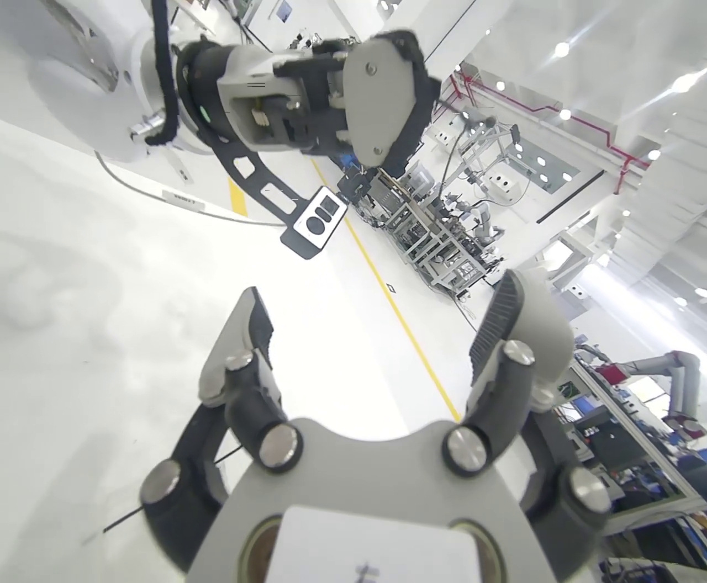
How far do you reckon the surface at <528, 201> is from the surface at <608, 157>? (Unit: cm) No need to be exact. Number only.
151

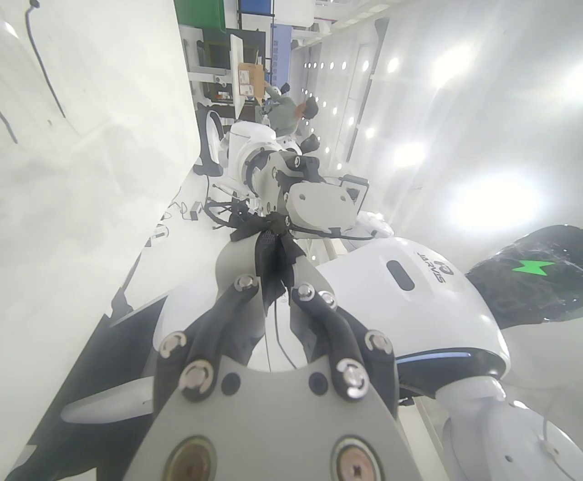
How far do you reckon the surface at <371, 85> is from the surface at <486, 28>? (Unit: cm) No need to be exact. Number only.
205

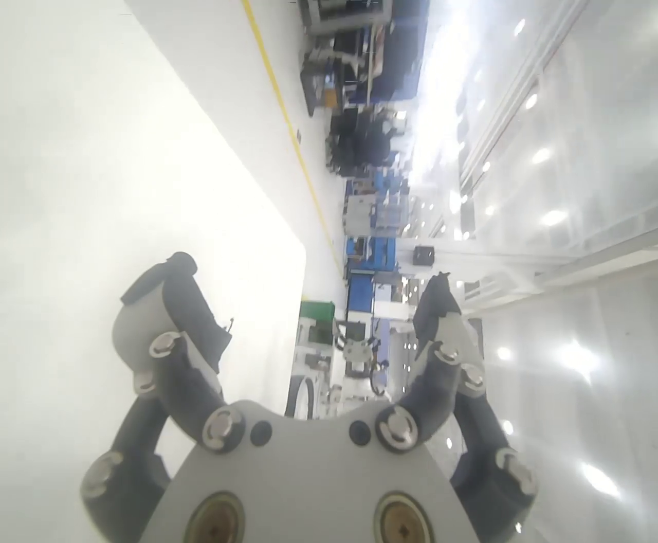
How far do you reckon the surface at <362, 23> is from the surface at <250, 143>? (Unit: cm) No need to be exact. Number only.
217

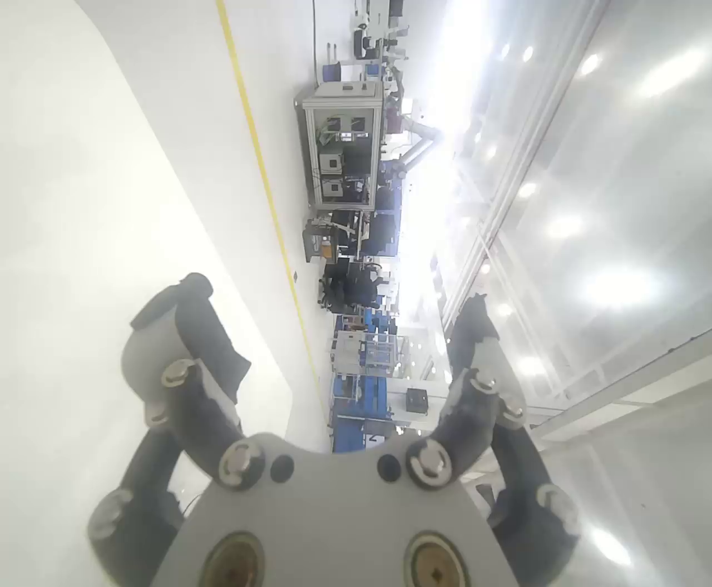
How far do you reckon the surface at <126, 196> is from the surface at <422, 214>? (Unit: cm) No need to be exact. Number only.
580

